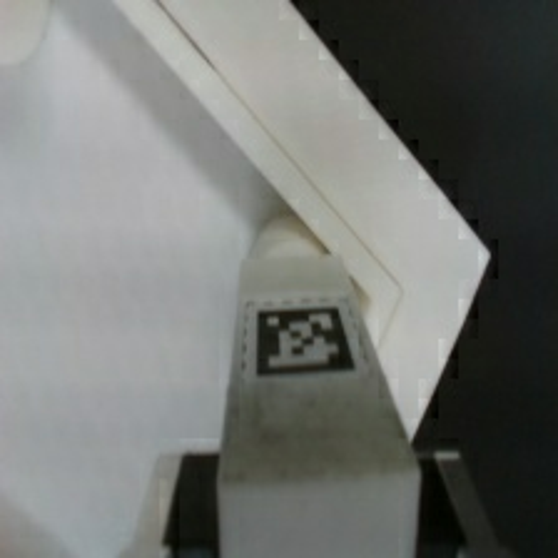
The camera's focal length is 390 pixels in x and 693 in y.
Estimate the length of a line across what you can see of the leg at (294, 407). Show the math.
Real size: about 2.9 cm
Opposite edges: (227, 407), (394, 407)
Size in pixels = 394 - 227 = 167 px
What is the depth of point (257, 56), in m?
0.114
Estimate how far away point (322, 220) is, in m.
0.123
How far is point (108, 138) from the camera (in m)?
0.140
